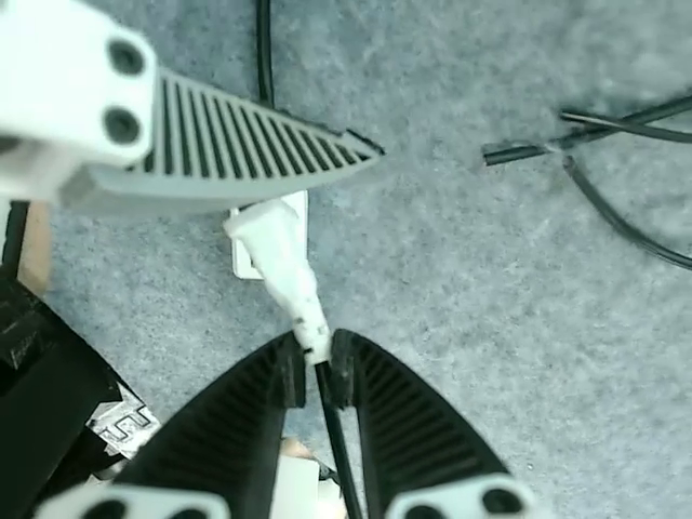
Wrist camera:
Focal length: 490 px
the spot at pixel [608, 157] z-depth ... 203 mm
nearer to lens (the spot at pixel [659, 402] / the spot at pixel [341, 119]) ... the spot at pixel [341, 119]
measured depth of the spot at pixel [464, 47] ... 186 mm
depth reading for the spot at pixel [521, 103] ... 194 mm
the spot at pixel [102, 293] camera depth ... 228 mm
distance from camera to the spot at pixel [408, 388] ... 107 mm
